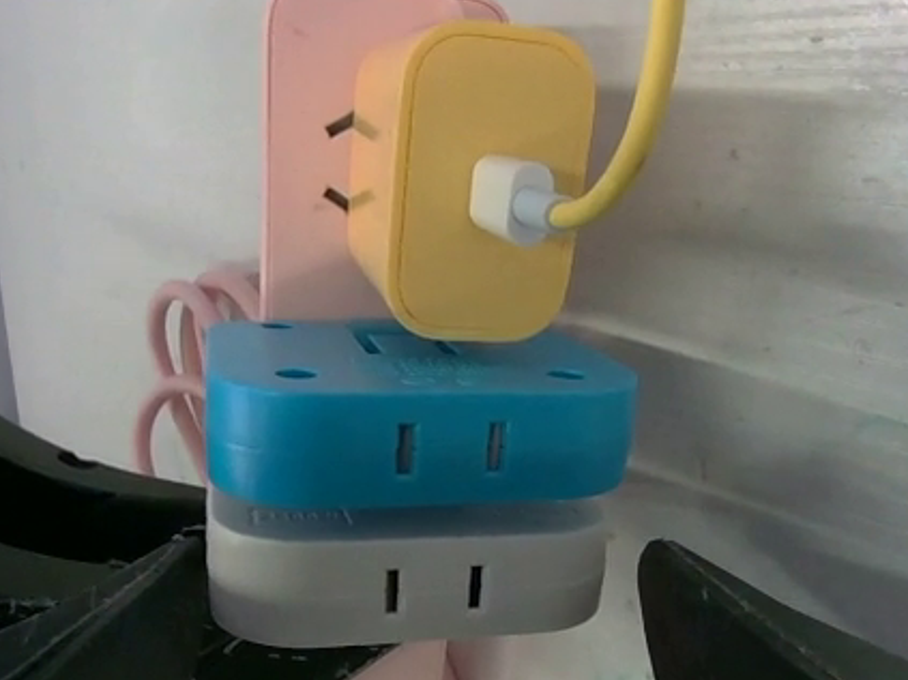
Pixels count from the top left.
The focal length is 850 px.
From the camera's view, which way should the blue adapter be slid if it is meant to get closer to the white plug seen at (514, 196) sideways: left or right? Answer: Right
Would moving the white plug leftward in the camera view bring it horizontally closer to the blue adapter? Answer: Yes
